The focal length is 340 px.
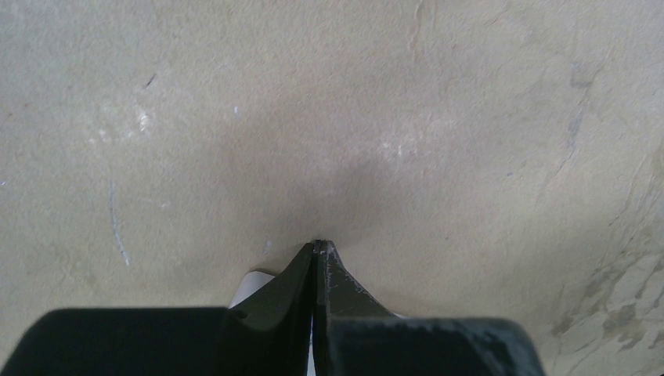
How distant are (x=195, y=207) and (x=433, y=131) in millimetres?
102

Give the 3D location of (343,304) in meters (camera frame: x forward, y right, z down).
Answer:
(0.080, 0.001, 0.027)

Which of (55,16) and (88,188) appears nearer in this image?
(55,16)

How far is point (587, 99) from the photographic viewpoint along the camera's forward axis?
151mm

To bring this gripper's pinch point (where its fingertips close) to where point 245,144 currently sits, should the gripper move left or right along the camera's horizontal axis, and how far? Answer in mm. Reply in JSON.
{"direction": "left", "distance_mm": 27}

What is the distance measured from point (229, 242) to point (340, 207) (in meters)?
0.049

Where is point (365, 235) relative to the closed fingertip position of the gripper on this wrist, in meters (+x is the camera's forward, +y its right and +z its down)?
(0.006, 0.021, -0.004)

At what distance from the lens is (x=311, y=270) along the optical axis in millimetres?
108

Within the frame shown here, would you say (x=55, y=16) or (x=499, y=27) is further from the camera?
(x=499, y=27)

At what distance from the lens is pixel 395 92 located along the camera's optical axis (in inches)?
5.20

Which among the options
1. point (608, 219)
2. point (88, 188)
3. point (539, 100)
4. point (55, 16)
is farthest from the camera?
point (608, 219)

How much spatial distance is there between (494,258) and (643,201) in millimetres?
91

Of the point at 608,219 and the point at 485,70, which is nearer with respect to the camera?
the point at 485,70

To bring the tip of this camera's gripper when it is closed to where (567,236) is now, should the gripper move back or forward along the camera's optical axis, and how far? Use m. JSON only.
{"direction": "forward", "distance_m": 0.033}

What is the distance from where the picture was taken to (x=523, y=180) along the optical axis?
0.161m

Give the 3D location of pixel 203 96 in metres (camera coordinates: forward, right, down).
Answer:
(0.119, -0.047, -0.033)

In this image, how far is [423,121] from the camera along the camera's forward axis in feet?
0.456

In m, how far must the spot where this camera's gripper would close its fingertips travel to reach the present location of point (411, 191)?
0.048

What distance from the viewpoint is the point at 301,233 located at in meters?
0.147

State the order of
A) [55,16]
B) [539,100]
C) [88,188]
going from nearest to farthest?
[55,16] < [88,188] < [539,100]

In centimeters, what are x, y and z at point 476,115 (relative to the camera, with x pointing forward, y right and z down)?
(14.3, 5.9, -3.2)

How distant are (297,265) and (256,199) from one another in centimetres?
3.9

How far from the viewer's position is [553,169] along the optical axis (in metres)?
0.162

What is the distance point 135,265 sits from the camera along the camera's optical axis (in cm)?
13.7

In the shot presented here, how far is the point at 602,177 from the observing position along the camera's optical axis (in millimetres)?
170

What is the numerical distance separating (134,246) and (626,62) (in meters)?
0.225
